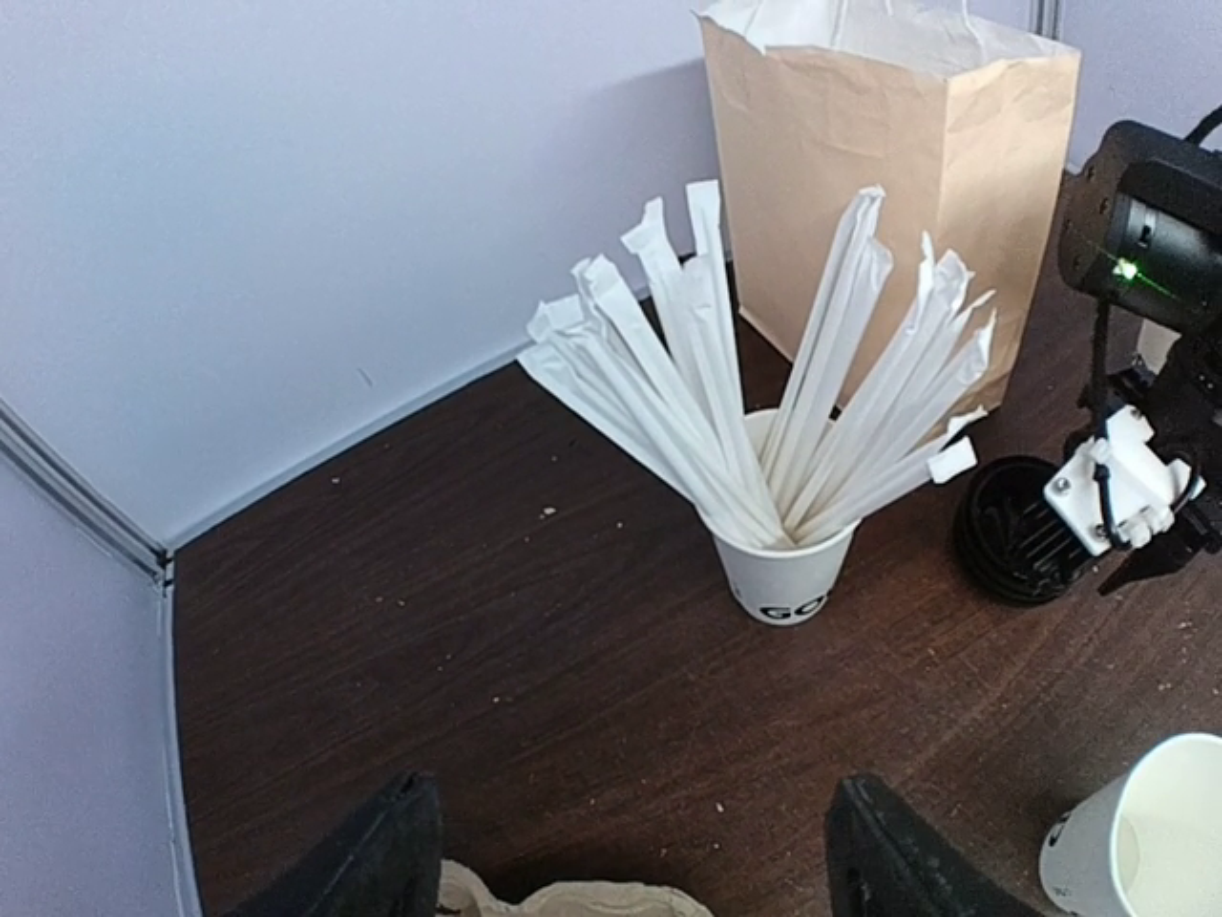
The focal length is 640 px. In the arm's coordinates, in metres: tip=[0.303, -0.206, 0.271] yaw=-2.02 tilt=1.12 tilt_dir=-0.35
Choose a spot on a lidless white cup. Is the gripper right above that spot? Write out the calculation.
Lidless white cup: pixel (1135, 851)
Spot straight below the gripper: (728, 887)
Offset right in the image ≈ 0.232 m
Offset up in the image ≈ -0.023 m, after correcting for the viewing angle (in raw pixels, the point is above the landing spot)
Image right, in the arm's axes = (cos(yaw), sin(yaw)) = (cos(-2.02), sin(-2.02)) = (-0.434, -0.901)
Image up, in the arm's axes = (-sin(yaw), cos(yaw)) = (0.901, -0.434)
Move = offset right × image right + offset up × image up = 0.232 × (-0.434, -0.901) + (-0.023) × (0.901, -0.434) = (-0.121, -0.199) m
New position = tip + move = (0.303, -0.206) + (-0.121, -0.199) = (0.182, -0.405) m
Length of the move = √((-0.121)² + (-0.199)²) = 0.233 m
Lined up (within 0.02 m)? 0.233 ≥ 0.02, so no
